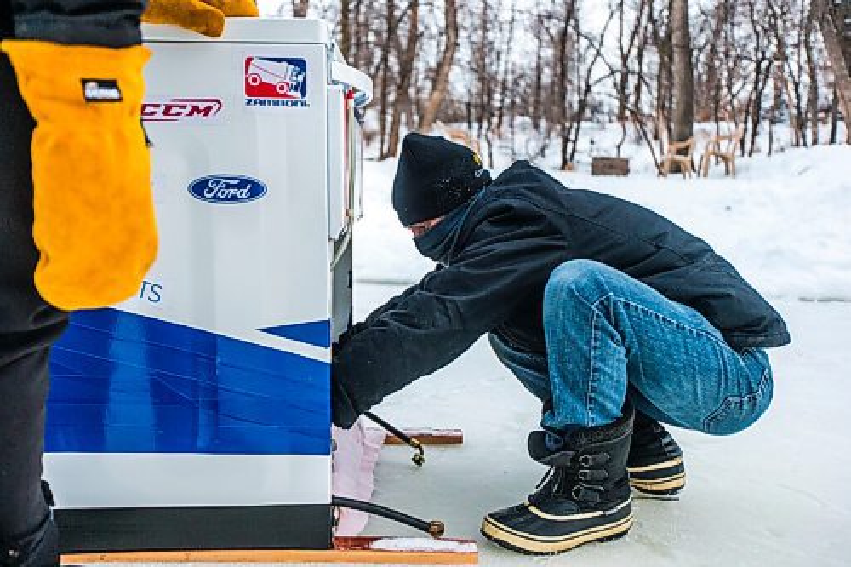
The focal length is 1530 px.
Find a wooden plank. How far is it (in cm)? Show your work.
Location: (310, 557)
Edge pixels: (62, 557), (477, 550)
Apparent size = √((477 − 62)² + (557 − 550)²) = 415 px
True size ≈ 80.1 cm
Depth = focal length × true size / apparent size = 1530 × 80.1 / 415 = 295.3 cm
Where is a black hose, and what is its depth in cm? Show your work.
Location: (392, 515)
Edge pixels: (332, 498), (445, 530)
Apparent size = √((445 − 332)² + (530 − 498)²) = 117 px
True size ≈ 23.6 cm
Depth = focal length × true size / apparent size = 1530 × 23.6 / 117 = 308.6 cm
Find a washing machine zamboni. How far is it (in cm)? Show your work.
Location: (218, 305)
Edge pixels: (167, 545), (285, 24)
Apparent size = √((285 − 167)² + (545 − 24)²) = 534 px
True size ≈ 100.6 cm
Depth = focal length × true size / apparent size = 1530 × 100.6 / 534 = 288.2 cm
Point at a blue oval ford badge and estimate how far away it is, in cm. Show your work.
Location: (227, 189)
Edge pixels: (189, 188), (264, 189)
Apparent size = √((264 − 189)² + (189 − 188)²) = 75 px
True size ≈ 13.9 cm
Depth = focal length × true size / apparent size = 1530 × 13.9 / 75 = 283.6 cm
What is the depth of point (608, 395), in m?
3.046
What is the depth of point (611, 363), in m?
3.029
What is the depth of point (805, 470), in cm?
360.5
